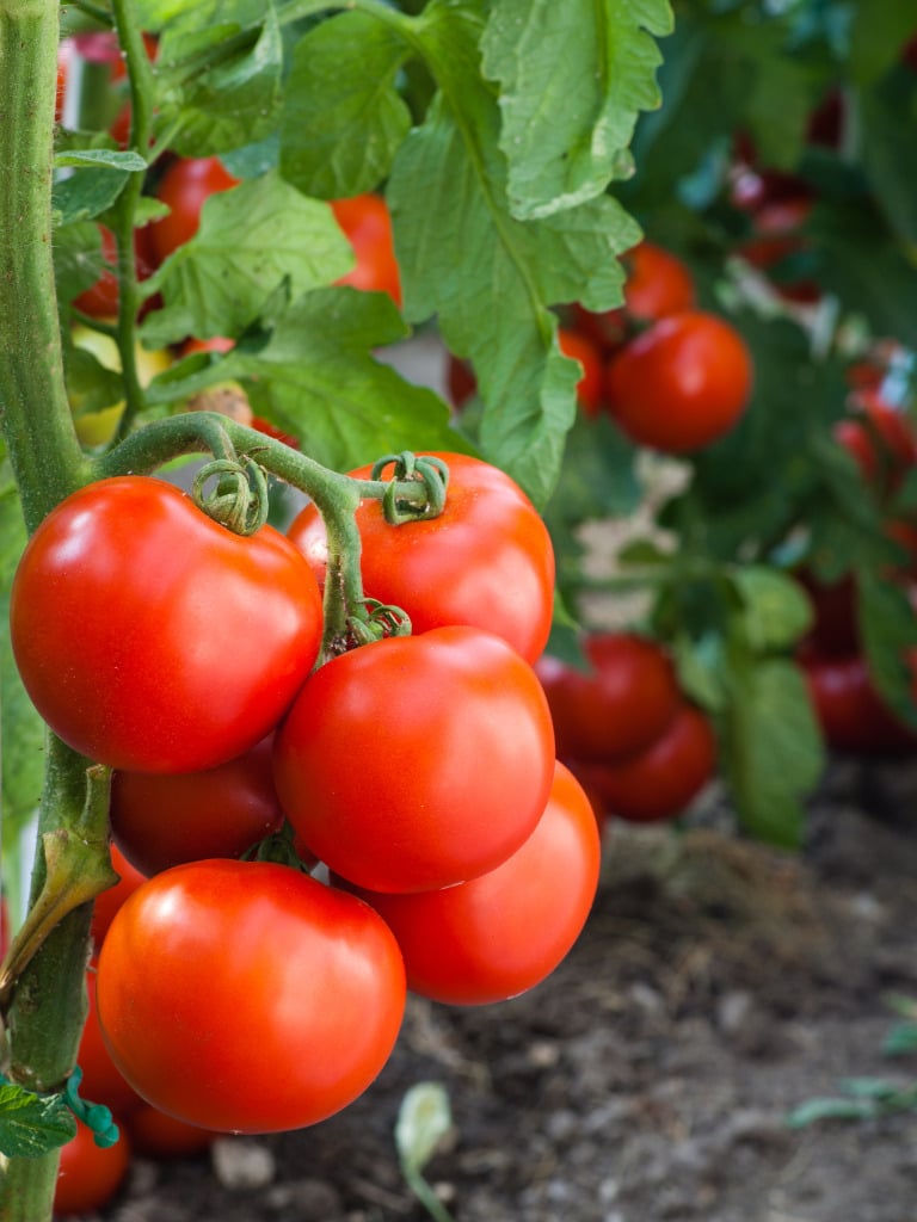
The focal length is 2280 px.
What's the green leaf located at (342,383)'s width? Round it.
Answer:
My estimate is 5 centimetres.
Is the breadth of the ripe red tomato located at (159,627) smaller than 5.4 centimetres?
Answer:
No.
depth of the cluster of tomatoes located at (308,767)
Round it.
Answer:
52 centimetres, roughly.
Which is further into the scene, the small green leaflet located at (246,260) or the ripe red tomato located at (159,627)?
Answer:
The farther one is the small green leaflet.
For my lab report, what is the width of the cluster of tomatoes located at (308,767)? Round it.
Answer:
Looks like 13 centimetres.
Depth-wise, which is further back, the tomato calyx located at (234,494) or the green leaf located at (342,383)?
Answer:
The green leaf.
